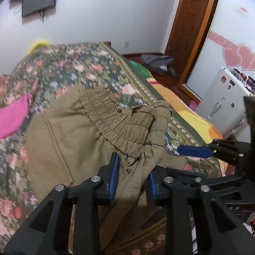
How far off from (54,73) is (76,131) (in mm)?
342

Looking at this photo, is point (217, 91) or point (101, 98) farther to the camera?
point (217, 91)

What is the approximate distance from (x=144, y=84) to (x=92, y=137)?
334mm

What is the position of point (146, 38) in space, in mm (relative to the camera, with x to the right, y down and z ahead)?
(308, -1531, 1647)

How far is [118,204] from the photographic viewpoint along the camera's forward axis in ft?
0.275

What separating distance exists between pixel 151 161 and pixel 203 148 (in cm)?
11.1

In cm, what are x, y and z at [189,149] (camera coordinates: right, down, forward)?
(9.6, 3.4, 16.7)

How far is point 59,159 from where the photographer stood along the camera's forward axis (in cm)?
12.5

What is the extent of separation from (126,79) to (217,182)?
41.9cm

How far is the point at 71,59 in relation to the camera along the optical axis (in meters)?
0.454

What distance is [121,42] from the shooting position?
1.510 m

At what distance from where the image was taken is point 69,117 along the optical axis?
0.548 ft

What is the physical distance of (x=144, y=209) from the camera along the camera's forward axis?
0.350ft

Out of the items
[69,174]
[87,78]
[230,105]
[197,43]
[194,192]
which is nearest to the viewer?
[194,192]

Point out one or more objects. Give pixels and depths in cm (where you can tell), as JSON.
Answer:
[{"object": "dark floral bedspread", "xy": [85, 65], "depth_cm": 39.8}, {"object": "pink cloth", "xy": [5, 121]}, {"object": "white appliance", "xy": [222, 102], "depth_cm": 66.0}]

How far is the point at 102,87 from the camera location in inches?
7.47

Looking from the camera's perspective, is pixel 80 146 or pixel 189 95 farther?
pixel 189 95

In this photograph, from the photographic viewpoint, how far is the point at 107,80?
395 mm
